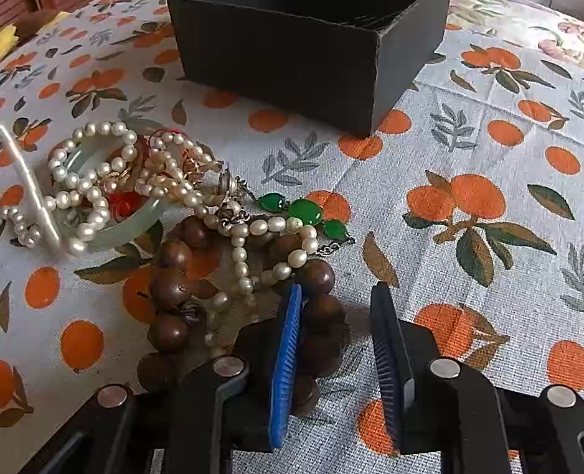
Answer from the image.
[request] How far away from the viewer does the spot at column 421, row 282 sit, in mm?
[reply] 135 millimeters
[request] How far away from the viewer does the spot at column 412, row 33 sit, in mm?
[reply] 163 millimeters
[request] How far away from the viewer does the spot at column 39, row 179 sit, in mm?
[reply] 185 millimeters
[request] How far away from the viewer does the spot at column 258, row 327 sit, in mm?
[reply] 101 millimeters
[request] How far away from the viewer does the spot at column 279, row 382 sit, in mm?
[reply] 84 millimeters
